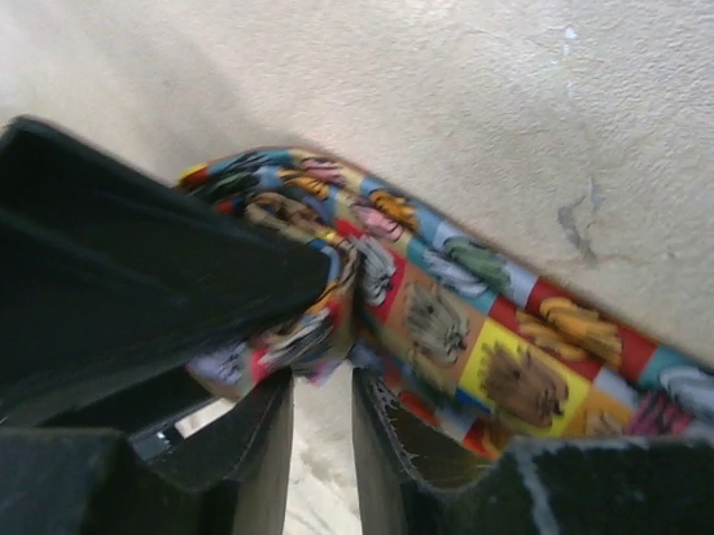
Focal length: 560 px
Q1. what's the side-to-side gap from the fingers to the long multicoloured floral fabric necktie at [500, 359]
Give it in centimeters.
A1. right: 3.9 centimeters

